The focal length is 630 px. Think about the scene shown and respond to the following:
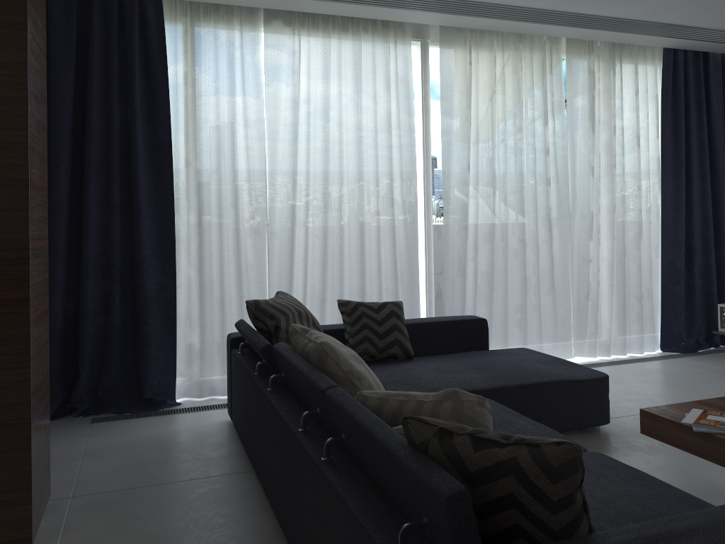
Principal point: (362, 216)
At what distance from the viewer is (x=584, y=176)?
197 inches

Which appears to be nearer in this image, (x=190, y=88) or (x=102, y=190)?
(x=102, y=190)

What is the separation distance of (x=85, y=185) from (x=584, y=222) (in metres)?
3.66

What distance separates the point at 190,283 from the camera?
406 centimetres

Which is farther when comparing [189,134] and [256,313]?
[189,134]

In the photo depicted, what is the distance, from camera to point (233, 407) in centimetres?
339

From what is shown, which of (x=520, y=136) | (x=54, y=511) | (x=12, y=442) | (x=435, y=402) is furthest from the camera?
(x=520, y=136)

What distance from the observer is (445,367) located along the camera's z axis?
3.33m

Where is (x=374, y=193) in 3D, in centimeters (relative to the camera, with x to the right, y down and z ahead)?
(8, -17, 447)

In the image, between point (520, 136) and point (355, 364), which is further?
point (520, 136)

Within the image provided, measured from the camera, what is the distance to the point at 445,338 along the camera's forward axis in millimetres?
3905

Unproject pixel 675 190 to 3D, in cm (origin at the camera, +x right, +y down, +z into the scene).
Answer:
(264, -22, 529)

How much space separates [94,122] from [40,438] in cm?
201

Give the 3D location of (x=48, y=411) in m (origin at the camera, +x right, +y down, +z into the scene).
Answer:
(-1.30, 0.81, 2.59)

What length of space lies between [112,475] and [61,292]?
51.4 inches

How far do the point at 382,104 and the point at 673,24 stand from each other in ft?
7.36

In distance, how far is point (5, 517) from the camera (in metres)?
2.17

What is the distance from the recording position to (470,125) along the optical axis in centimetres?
461

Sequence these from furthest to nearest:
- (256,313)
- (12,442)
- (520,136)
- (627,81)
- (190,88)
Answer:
(627,81) → (520,136) → (190,88) → (256,313) → (12,442)

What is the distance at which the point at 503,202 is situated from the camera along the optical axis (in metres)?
4.75

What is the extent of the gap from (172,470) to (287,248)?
1702 mm

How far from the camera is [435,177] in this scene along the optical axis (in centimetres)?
481

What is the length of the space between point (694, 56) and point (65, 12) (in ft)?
16.2
